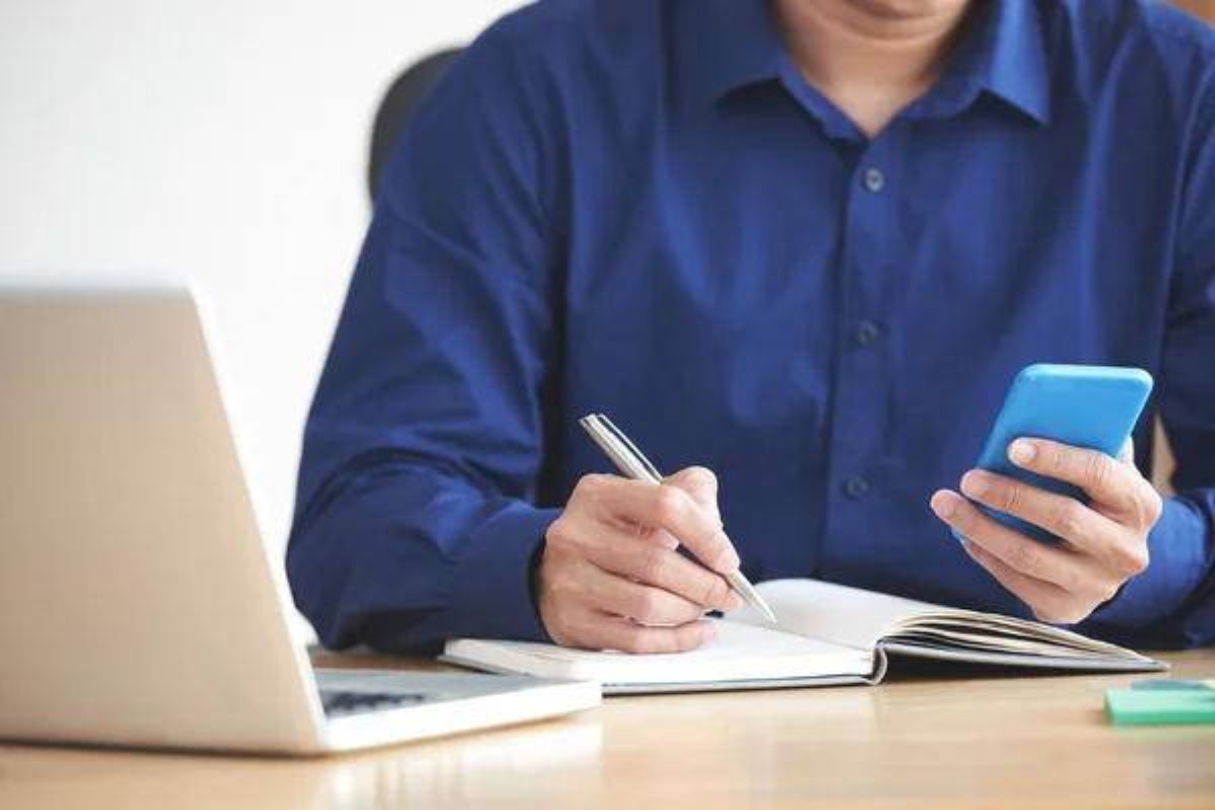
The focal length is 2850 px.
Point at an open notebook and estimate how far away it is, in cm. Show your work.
Position in the image: (811, 646)
Endpoints: (440, 659), (1163, 665)
Size in pixels = √((1163 − 440)² + (665 − 659)²) = 723 px
Actual size ≈ 28.7 cm
Distance = focal length × actual size ÷ size in pixels = 2850 × 28.7 ÷ 723 = 113.1 cm
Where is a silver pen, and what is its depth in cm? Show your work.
Position in the image: (655, 476)
Endpoints: (590, 416), (774, 622)
Size in pixels = √((774 − 590)² + (622 − 416)²) = 276 px
Actual size ≈ 11.2 cm
Distance = focal length × actual size ÷ size in pixels = 2850 × 11.2 ÷ 276 = 115.7 cm
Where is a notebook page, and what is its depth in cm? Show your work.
Position in the image: (679, 667)
Endpoints: (448, 655), (869, 659)
Size in pixels = √((869 − 448)² + (659 − 655)²) = 421 px
Actual size ≈ 16.1 cm
Distance = focal length × actual size ÷ size in pixels = 2850 × 16.1 ÷ 421 = 109.0 cm
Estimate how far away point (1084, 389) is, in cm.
107.2
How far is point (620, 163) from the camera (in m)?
1.423
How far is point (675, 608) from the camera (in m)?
1.118
